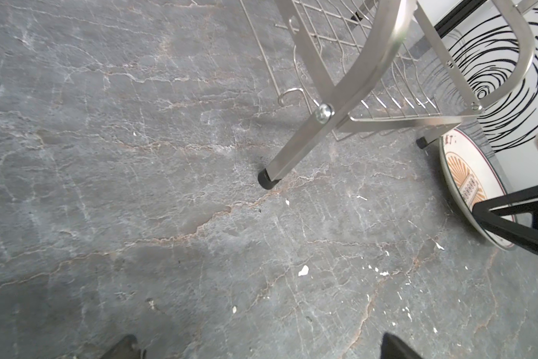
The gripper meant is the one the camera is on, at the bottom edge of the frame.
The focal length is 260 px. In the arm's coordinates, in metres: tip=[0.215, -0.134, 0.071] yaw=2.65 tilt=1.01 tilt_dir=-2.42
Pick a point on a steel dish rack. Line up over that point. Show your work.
Steel dish rack: pixel (360, 81)
Spot straight below the gripper: (200, 342)
Offset right in the picture ≈ 0.037 m
Offset up in the picture ≈ 0.109 m
Picture right, in the arm's axes = (cos(yaw), sin(yaw)) = (cos(2.65), sin(2.65)) = (-0.882, 0.472)
Picture up, in the arm's axes = (-sin(yaw), cos(yaw)) = (-0.472, -0.882)
Move = offset right × picture right + offset up × picture up = 0.037 × (-0.882, 0.472) + 0.109 × (-0.472, -0.882) = (-0.084, -0.079) m
Goal = tip + move = (0.215, -0.134) + (-0.084, -0.079) = (0.131, -0.213) m
Distance to move = √((-0.084)² + (-0.079)²) = 0.115 m
Lined up already (within 0.02 m)? 0.115 ≥ 0.02, so no
